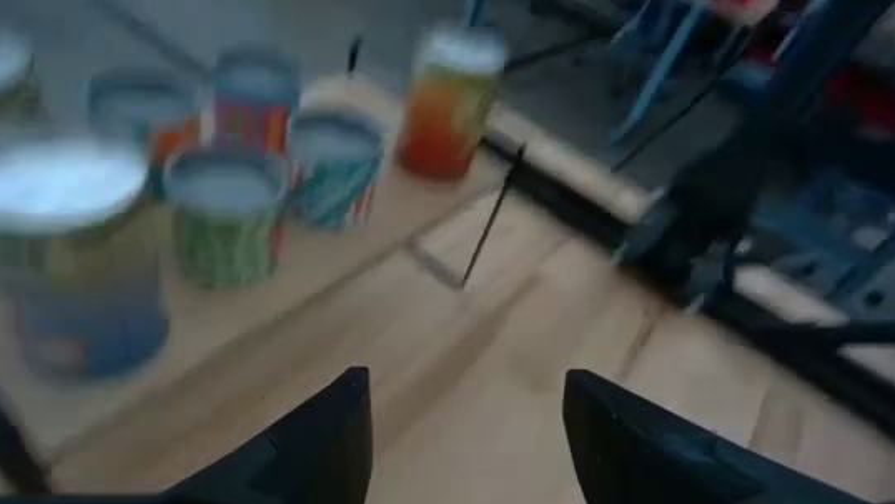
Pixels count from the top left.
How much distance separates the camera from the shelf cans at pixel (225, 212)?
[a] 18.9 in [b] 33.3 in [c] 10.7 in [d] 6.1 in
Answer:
c
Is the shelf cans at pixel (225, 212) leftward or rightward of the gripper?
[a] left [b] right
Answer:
a
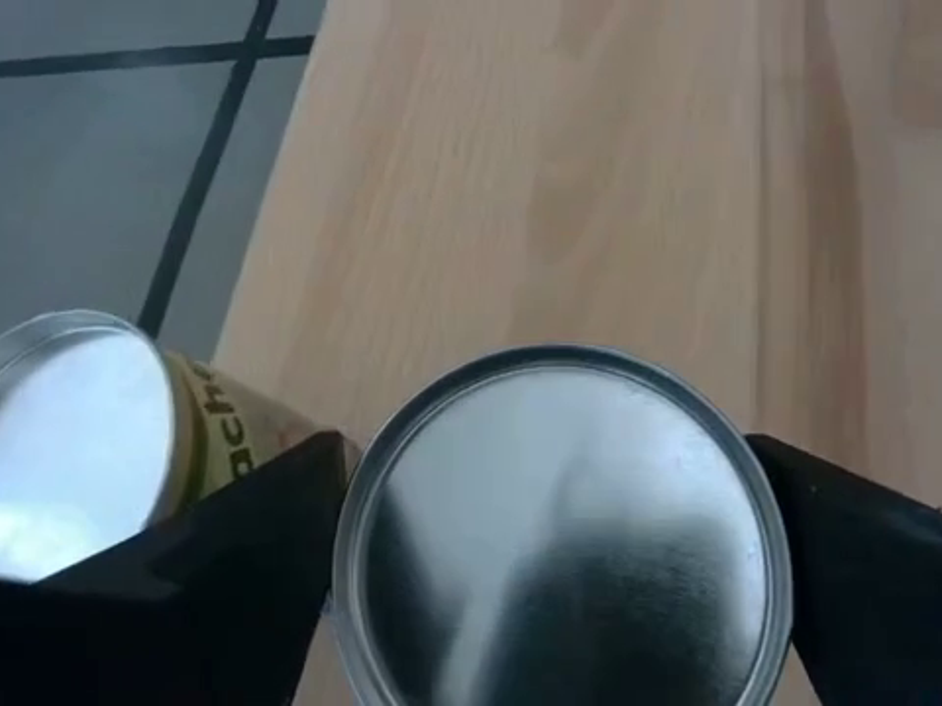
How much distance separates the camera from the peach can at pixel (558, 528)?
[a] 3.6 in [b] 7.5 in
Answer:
a
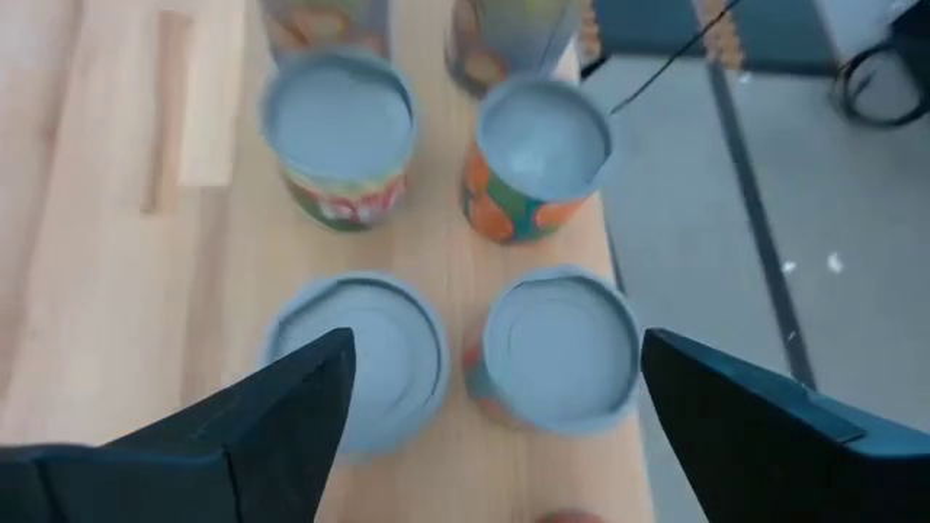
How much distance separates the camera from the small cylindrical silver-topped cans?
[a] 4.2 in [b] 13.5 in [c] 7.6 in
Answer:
c
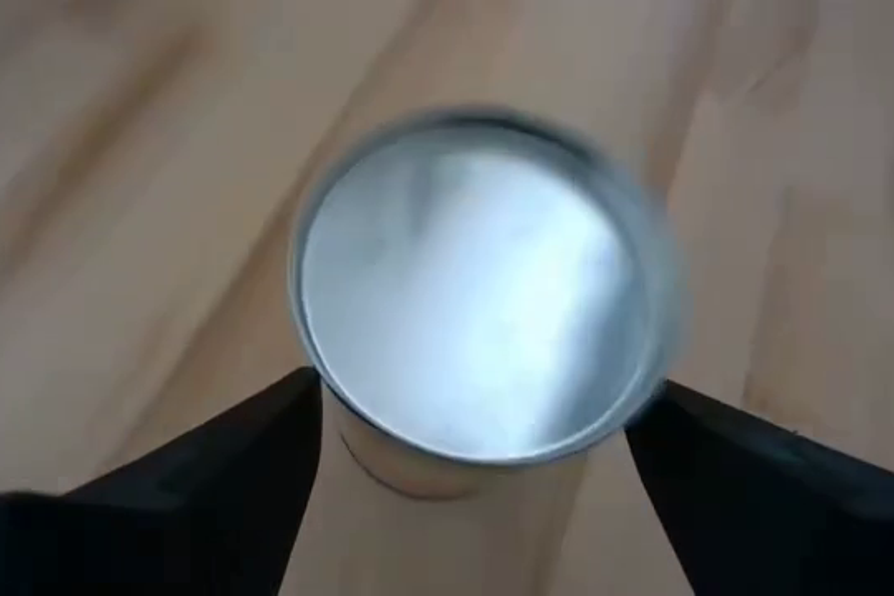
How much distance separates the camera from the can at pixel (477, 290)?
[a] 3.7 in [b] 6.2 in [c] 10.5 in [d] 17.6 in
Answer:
a
